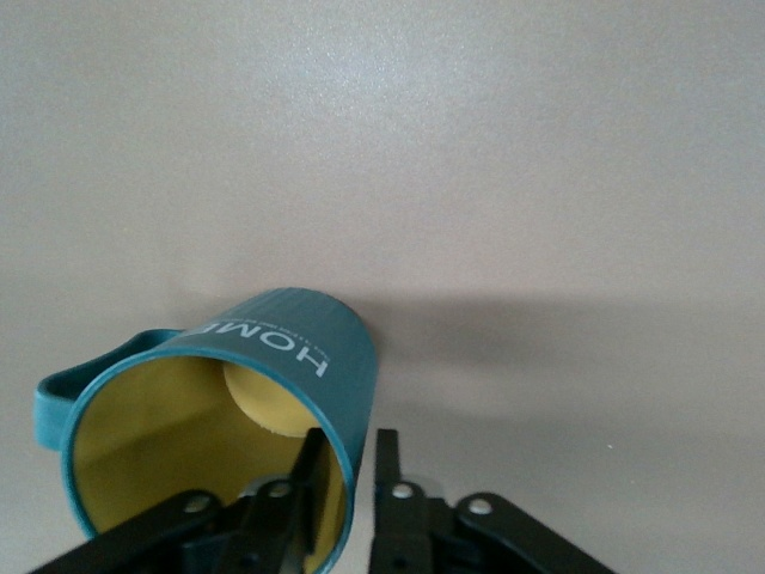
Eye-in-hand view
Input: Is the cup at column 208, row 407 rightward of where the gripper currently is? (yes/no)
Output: No
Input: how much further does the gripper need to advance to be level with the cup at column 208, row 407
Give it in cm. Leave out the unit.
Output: 4.7
